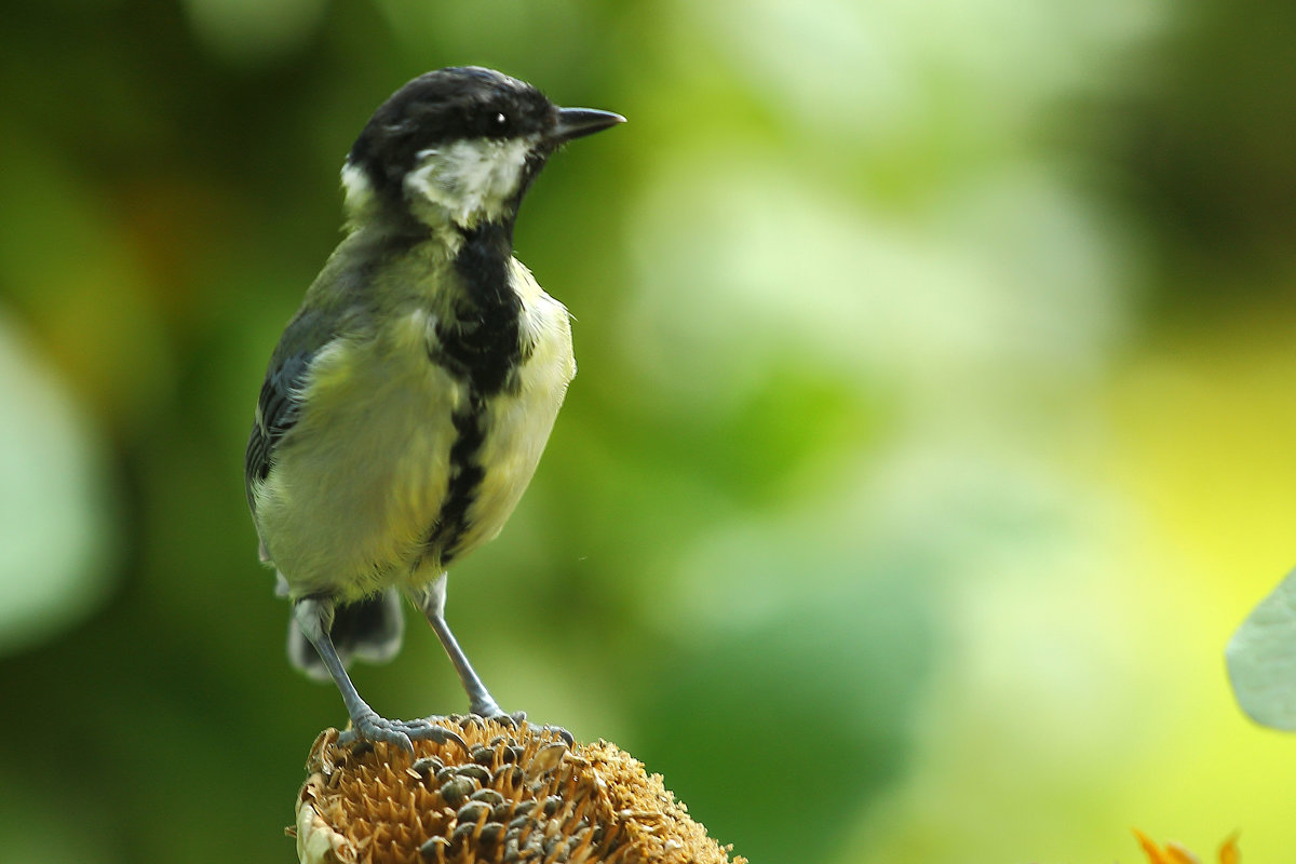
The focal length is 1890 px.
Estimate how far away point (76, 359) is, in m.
0.332
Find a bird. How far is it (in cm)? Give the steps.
Pixel: (409, 382)
Edge pixels: (342, 740), (477, 66)
Size in the image = √((477 - 342)² + (740 - 66)²) = 687 px
Physical size ≈ 8.8 cm
Distance = focal length · physical size / size in the image = 1890 · 8.8 / 687 = 24.2 cm
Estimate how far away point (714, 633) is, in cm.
34.3
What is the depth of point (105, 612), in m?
0.325
